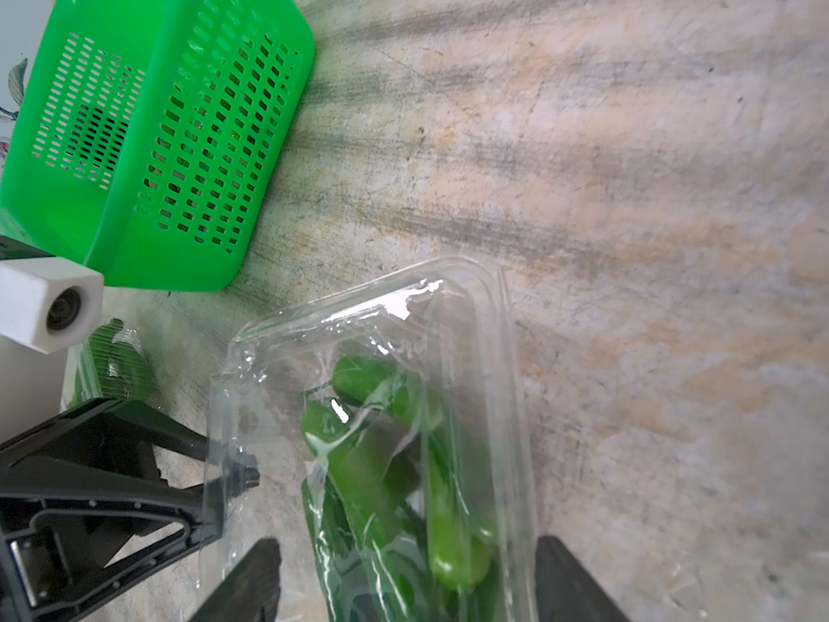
Query: Going 30 cm along the direction the fingers point: short of the green basket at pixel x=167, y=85 still?
Result: No
Query: How far laterally do the gripper fingers have to travel to be aligned with the green basket, in cm? Count right as positive.
Result: -12.5
